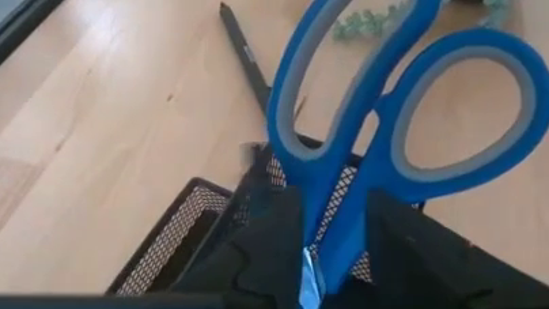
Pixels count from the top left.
end effector move to the blue scissors (L/R, U/D, F/B) = 0.004 m to the left, 0.002 m up, 0.031 m forward
finger-to-black pen gap = 0.206 m
